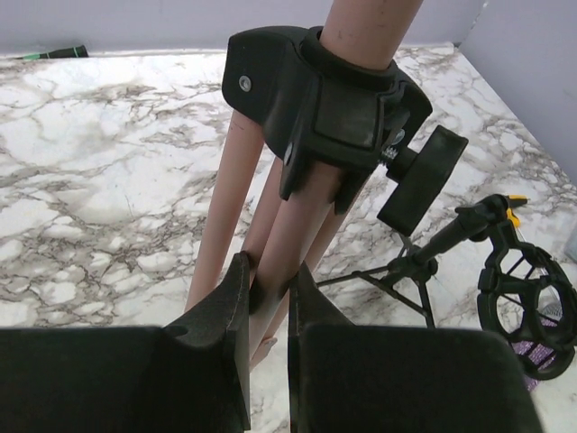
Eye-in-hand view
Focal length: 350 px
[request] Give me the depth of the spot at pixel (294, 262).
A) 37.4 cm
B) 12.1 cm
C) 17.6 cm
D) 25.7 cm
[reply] B) 12.1 cm
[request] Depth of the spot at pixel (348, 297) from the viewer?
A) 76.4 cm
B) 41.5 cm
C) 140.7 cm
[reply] B) 41.5 cm
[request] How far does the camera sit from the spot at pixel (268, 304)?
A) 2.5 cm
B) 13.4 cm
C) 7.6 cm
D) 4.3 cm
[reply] B) 13.4 cm
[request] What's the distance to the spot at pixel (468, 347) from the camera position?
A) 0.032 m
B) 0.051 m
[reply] A) 0.032 m
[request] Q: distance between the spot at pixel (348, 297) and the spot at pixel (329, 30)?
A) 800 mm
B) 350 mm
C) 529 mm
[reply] B) 350 mm
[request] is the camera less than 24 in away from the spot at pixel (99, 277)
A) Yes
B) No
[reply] A) Yes
